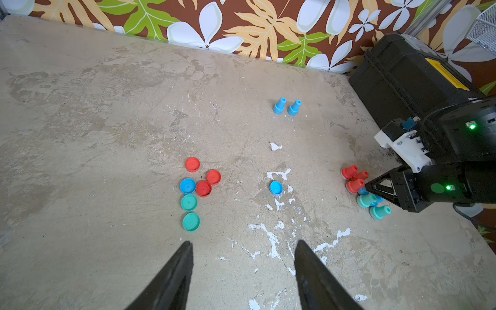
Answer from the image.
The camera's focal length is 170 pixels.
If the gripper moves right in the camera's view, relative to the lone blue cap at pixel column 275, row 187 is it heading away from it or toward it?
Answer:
Toward it.
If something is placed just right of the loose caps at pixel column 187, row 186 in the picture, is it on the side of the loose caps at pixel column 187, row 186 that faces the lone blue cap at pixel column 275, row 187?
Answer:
Yes.
